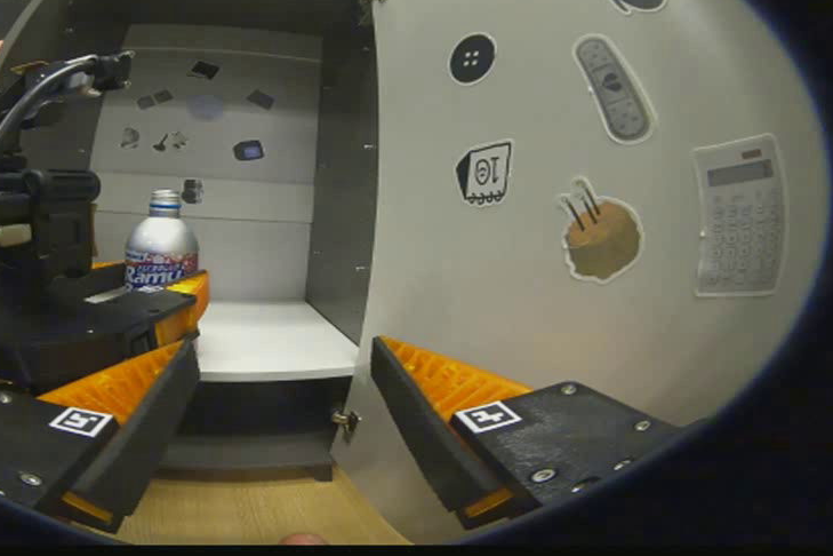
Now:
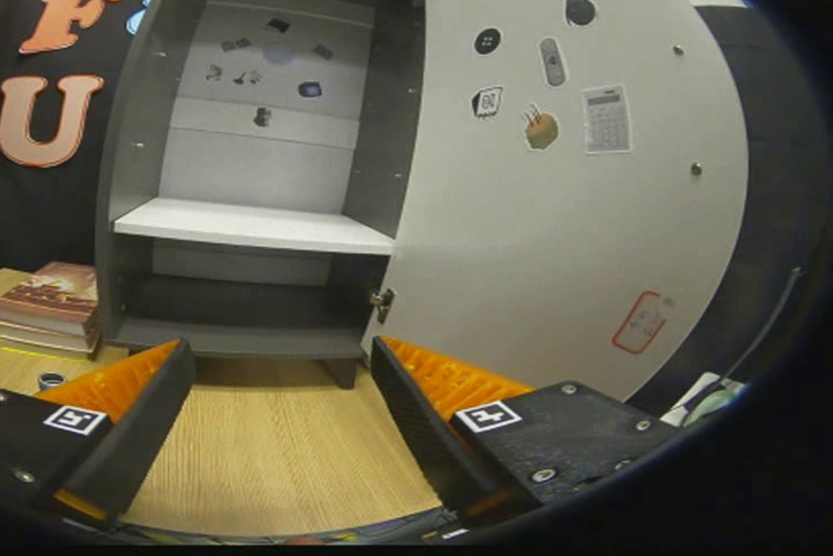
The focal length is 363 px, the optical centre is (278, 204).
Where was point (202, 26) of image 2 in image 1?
[115, 80]
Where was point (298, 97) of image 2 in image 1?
[235, 162]
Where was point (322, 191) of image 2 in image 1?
[277, 276]
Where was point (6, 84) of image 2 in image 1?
out of view
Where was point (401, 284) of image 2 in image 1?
[366, 409]
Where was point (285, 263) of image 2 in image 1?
hidden
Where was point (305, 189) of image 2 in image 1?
[255, 276]
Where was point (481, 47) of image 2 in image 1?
[463, 70]
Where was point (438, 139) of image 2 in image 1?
[405, 225]
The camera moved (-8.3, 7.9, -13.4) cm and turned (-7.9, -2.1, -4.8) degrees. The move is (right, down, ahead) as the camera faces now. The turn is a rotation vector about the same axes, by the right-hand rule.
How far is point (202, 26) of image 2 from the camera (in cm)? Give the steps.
Same point in image 1: (115, 80)
Lens distortion: too large to triangulate
Depth ≈ 66.5 cm
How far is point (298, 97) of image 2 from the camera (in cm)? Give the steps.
Same point in image 1: (235, 162)
Lens distortion: too large to triangulate
Depth ≈ 71.6 cm
